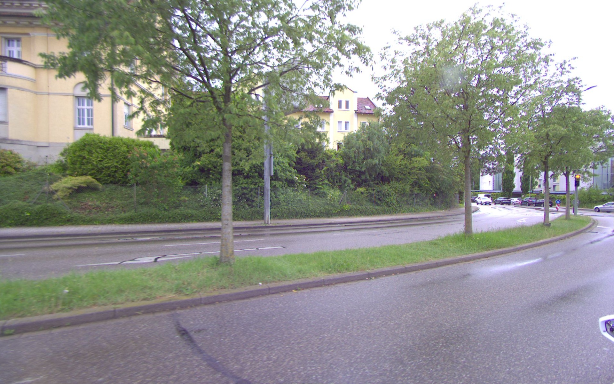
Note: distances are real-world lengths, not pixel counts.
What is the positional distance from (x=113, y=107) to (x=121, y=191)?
6737 millimetres

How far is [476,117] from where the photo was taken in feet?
25.7

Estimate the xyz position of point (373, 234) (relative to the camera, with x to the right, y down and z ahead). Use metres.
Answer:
(2.38, 1.42, 11.73)

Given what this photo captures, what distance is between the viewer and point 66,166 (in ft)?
49.7

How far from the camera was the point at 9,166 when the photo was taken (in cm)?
1413

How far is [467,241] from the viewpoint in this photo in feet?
28.9

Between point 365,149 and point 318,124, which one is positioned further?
point 365,149

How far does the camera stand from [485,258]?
7664 mm

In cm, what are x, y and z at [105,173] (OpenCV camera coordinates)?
(-978, -94, 1506)

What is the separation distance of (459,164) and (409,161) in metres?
15.2

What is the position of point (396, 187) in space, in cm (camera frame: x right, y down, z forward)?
(678, -50, 2446)

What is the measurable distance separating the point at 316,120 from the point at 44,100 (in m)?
19.9

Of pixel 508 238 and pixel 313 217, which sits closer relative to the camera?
pixel 508 238

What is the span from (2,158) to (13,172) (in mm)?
660

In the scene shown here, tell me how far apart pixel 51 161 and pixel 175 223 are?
741cm

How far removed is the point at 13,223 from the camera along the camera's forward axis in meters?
11.7

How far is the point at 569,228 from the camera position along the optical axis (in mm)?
13724

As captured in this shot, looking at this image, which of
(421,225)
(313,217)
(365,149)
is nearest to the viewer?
(421,225)

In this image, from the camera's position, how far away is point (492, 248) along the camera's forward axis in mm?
8535

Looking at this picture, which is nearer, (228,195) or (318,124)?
(228,195)

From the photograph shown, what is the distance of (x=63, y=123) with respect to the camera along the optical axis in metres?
18.5

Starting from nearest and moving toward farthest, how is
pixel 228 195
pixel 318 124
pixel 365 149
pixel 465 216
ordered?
pixel 228 195 < pixel 318 124 < pixel 465 216 < pixel 365 149

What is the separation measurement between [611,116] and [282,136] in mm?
21341
